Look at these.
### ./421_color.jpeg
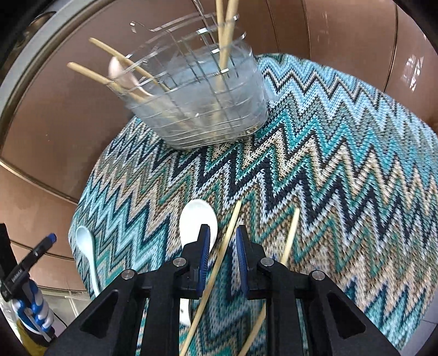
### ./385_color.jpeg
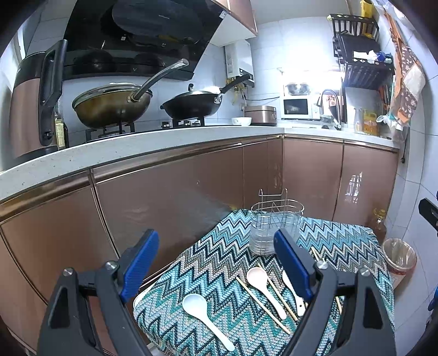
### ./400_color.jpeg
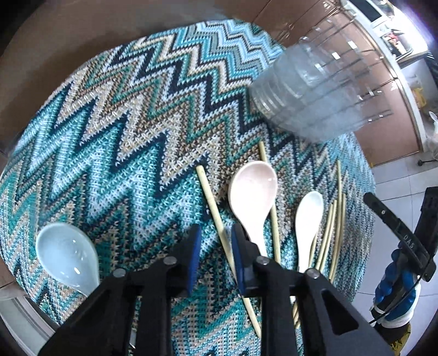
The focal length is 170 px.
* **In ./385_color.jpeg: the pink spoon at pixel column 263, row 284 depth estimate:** 32.0 cm
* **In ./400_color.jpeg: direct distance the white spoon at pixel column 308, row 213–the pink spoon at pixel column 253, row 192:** 8.0 cm
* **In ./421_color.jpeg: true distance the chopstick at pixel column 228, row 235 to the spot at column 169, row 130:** 13.8 cm
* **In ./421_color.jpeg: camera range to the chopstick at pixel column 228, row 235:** 16.1 cm
